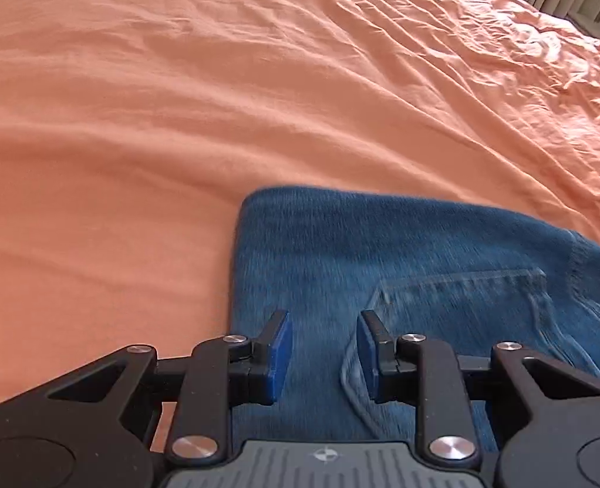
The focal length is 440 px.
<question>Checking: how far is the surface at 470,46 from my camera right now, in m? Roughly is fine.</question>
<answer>0.52 metres</answer>
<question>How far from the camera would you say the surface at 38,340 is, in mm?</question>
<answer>197 millimetres</answer>
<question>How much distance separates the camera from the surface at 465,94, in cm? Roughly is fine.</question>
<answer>42 centimetres</answer>
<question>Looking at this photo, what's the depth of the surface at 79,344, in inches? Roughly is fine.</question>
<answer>8 inches</answer>
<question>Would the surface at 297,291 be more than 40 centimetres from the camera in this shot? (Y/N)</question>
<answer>N</answer>
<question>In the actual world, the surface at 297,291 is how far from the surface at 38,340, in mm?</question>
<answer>141 millimetres</answer>
